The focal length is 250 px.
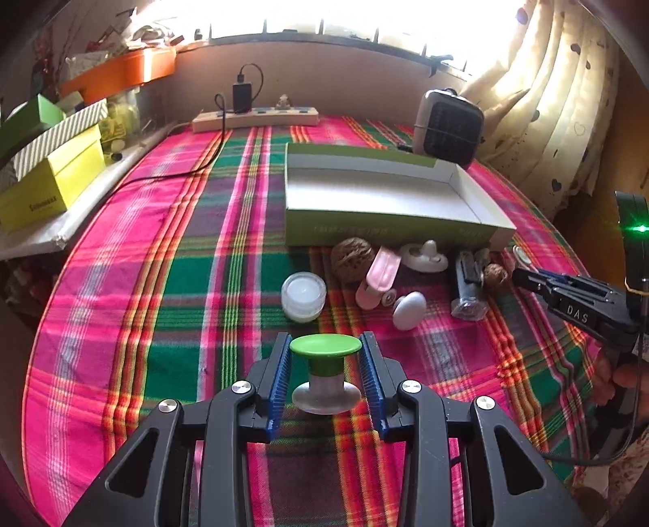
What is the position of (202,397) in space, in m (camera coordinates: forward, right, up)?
(0.117, -0.069, -0.068)

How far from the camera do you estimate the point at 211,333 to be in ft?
0.470

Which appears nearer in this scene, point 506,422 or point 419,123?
point 506,422

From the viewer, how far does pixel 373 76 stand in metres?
0.479

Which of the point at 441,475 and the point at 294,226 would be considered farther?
the point at 294,226

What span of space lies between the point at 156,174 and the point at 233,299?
0.829ft

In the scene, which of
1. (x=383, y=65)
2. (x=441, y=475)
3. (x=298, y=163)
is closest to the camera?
(x=441, y=475)

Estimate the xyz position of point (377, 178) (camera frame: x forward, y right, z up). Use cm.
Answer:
(29.3, 6.7, 12.1)

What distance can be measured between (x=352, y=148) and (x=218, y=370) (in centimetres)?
27.3

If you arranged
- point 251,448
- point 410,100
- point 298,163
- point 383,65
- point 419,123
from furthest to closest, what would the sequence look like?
point 410,100
point 383,65
point 419,123
point 298,163
point 251,448

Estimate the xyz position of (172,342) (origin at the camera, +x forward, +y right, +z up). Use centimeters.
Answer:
(13.4, -9.7, -4.3)

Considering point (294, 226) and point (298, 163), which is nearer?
point (294, 226)

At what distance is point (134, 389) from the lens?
108mm

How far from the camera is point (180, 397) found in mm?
114

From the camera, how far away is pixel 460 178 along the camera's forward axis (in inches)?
11.59

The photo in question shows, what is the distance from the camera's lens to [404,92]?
0.509m

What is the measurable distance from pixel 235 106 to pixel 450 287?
488 mm

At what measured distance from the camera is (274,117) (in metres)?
0.408

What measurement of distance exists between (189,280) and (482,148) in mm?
789

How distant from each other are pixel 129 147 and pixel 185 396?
53.7 cm

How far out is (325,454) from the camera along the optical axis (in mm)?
105

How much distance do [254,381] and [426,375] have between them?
4.33 inches

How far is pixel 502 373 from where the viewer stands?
0.140 metres
